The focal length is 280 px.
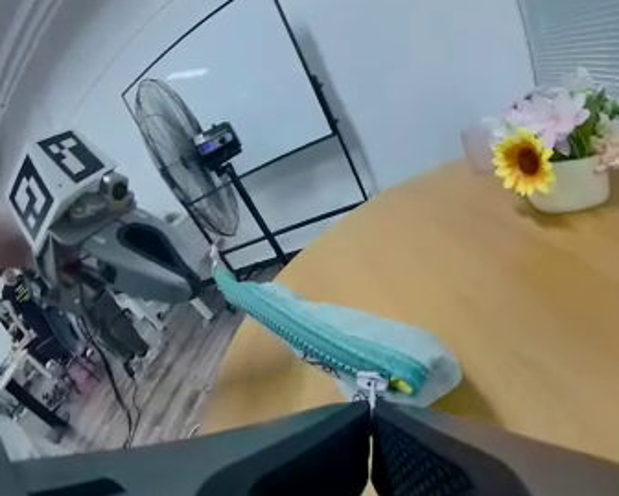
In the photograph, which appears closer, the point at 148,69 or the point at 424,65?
the point at 424,65

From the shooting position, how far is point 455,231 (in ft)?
1.321

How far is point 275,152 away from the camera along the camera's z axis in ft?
5.584

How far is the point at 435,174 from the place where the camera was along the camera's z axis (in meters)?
0.634

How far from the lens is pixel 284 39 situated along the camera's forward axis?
1.342 m

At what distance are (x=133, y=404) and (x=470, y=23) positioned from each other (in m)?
3.465

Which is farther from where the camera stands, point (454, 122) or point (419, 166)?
point (419, 166)

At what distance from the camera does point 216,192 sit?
1420mm

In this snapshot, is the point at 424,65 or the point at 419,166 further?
the point at 419,166

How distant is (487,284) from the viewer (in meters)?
0.284

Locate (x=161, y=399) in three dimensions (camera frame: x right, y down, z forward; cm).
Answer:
(-111.9, 105.5, 183.0)

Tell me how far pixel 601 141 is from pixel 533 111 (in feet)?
0.335

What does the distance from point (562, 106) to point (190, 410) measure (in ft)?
6.854

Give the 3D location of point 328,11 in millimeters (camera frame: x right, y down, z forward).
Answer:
(46, -1401, 1416)

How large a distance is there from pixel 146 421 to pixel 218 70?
2308 millimetres

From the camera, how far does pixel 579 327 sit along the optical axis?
17.9 centimetres

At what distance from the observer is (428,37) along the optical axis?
1.301m

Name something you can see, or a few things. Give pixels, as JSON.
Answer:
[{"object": "teal zipper", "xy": [297, 327]}]
